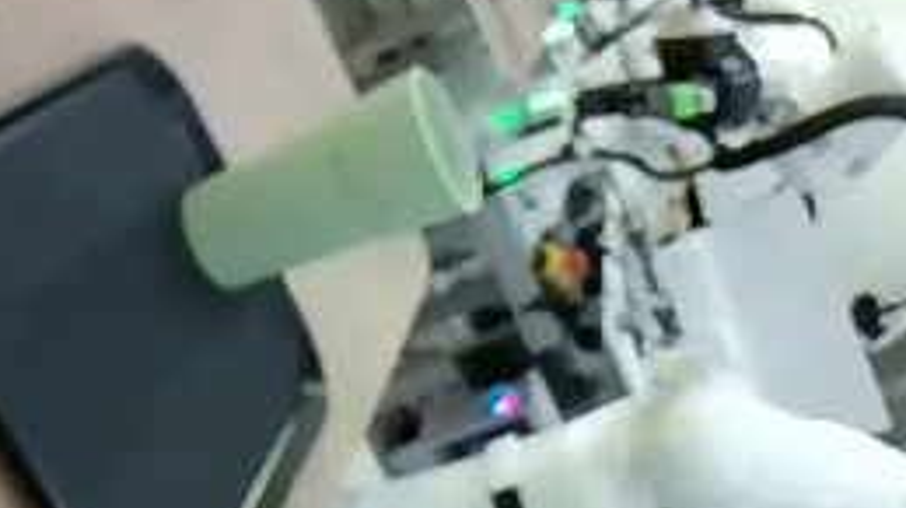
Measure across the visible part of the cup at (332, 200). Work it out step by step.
Physical size ≈ 6.9 cm
Edge pixels: (310, 131), (348, 247)
Size in the image = √((348 − 310)² + (247 − 131)²) = 122 px
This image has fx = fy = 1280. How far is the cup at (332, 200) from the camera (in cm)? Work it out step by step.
Depth = focal length × physical size / size in the image = 1280 × 6.9 / 122 = 72.4 cm
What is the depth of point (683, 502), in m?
1.019
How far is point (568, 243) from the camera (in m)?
2.652
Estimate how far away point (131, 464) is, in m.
0.592
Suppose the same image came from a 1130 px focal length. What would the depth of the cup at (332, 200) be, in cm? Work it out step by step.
Depth = focal length × physical size / size in the image = 1130 × 6.9 / 122 = 63.9 cm
